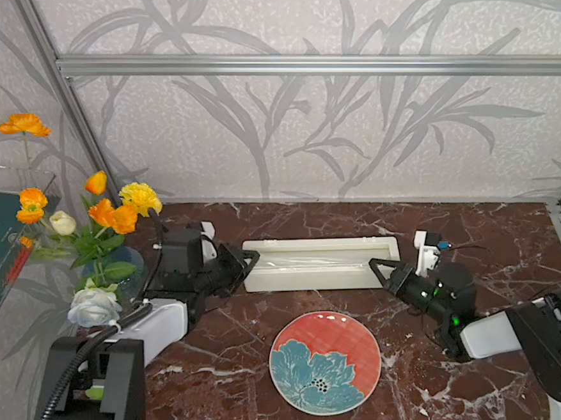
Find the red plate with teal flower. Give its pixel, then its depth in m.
(323, 364), 0.934 m
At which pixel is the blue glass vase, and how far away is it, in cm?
(125, 254), 93.2 cm
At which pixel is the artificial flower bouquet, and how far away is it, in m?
(106, 220), 0.738 m
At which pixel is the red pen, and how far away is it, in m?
(23, 255), 0.714 m
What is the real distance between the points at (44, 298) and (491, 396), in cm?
90.6
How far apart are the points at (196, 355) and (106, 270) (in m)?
0.269
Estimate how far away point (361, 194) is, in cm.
125.8
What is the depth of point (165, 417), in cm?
88.1
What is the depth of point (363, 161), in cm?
118.0
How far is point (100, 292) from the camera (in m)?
0.715
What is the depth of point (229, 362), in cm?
94.9
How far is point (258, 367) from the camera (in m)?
0.941
